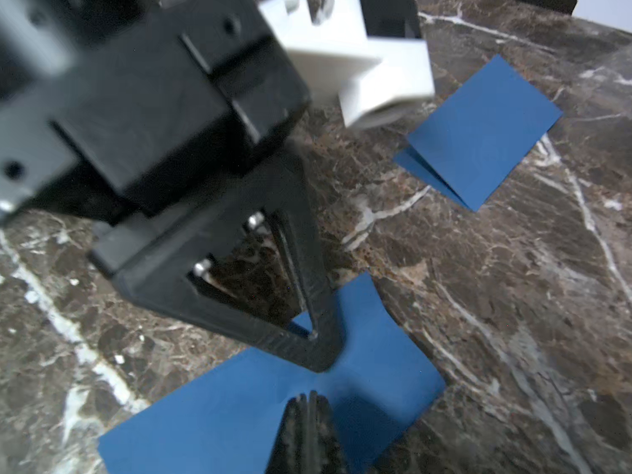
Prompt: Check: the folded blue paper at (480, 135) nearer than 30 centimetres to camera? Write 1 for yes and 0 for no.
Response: 1

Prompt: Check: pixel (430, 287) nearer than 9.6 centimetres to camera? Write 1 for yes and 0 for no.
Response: 0

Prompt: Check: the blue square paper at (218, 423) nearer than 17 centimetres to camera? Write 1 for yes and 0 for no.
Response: 1

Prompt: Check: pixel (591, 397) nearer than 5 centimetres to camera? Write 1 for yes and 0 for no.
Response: 0

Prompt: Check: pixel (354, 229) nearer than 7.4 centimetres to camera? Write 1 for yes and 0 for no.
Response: 0

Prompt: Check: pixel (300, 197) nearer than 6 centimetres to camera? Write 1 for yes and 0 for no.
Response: 0

